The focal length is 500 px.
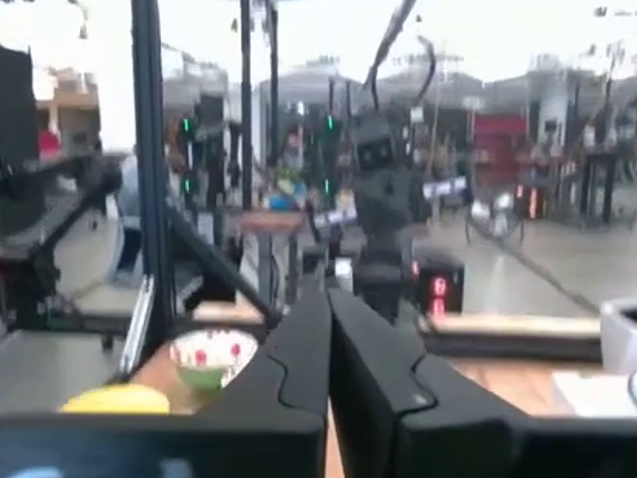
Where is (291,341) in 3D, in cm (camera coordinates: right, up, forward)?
(-0.4, -1.6, 7.8)

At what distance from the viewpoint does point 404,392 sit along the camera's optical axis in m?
0.065

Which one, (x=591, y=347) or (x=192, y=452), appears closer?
(x=192, y=452)

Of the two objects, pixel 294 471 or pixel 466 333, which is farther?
pixel 466 333

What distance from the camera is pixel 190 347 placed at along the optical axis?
2.528 ft

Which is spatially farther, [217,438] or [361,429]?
[361,429]

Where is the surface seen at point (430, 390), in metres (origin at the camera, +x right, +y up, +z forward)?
(0.014, -0.019, 0.065)

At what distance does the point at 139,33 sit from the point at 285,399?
35.43 inches

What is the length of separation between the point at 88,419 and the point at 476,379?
2.671ft

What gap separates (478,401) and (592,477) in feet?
0.082

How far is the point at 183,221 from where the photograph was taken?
36.00 inches

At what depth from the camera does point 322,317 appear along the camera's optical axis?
0.292 ft

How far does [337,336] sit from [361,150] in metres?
0.515

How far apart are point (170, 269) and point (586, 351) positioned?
72.2 cm

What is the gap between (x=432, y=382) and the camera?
67 millimetres

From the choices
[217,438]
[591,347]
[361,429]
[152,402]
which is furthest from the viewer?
[591,347]

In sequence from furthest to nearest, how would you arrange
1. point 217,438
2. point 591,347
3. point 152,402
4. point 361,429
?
point 591,347 > point 152,402 > point 361,429 > point 217,438

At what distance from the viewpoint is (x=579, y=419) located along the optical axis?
37mm

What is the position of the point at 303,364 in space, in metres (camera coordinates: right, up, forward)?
(-0.002, -0.017, 0.070)

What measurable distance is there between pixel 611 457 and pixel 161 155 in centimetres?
91.0

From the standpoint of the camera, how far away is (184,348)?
765 millimetres

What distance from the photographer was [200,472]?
0.035 metres

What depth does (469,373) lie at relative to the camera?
0.798 meters
